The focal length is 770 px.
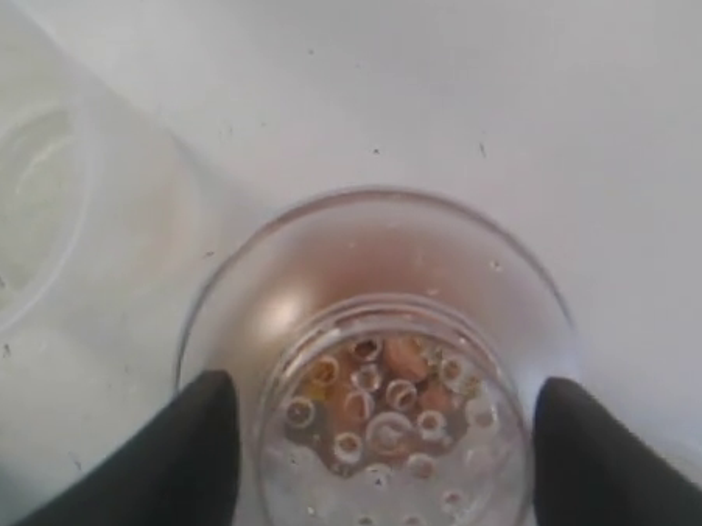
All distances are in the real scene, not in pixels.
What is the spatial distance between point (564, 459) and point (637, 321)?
0.728 ft

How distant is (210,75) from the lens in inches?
12.29

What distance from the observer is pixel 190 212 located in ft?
1.019

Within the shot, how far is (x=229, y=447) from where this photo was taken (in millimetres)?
114

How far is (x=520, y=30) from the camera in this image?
311 millimetres

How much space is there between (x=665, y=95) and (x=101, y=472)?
28.6 centimetres

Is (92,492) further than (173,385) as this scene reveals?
No

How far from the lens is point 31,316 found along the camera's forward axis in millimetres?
311

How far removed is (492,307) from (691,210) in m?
0.090

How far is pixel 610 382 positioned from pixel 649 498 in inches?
9.25

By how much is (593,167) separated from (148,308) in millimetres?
188

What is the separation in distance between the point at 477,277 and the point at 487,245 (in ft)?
0.046

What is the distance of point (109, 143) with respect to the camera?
12.23 inches

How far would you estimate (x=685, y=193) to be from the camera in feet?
1.007

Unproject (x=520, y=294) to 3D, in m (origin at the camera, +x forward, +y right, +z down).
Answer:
(0.306, 0.068, 0.013)

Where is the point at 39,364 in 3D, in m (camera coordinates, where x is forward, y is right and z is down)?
(0.310, -0.122, 0.040)

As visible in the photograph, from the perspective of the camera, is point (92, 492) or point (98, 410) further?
point (98, 410)

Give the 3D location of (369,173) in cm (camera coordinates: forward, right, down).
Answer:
(30.9, 0.8, -3.6)

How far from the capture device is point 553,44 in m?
0.310

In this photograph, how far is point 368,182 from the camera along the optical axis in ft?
1.014

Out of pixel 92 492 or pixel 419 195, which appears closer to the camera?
pixel 92 492
